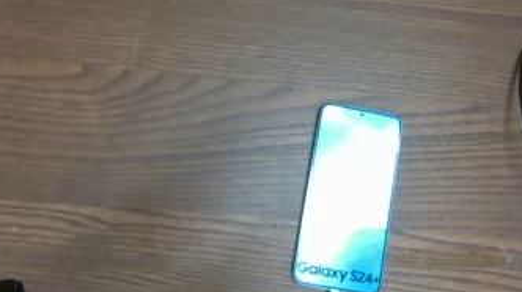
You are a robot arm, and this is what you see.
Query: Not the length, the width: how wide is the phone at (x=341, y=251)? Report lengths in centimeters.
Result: To grasp the phone at (x=341, y=251), the gripper must open about 7.5 cm.
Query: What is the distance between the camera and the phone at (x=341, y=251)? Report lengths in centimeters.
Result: The camera sees the phone at (x=341, y=251) at a depth of 43.3 cm.
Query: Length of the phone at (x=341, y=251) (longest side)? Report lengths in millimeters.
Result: In real life, the phone at (x=341, y=251) is about 156 mm long.
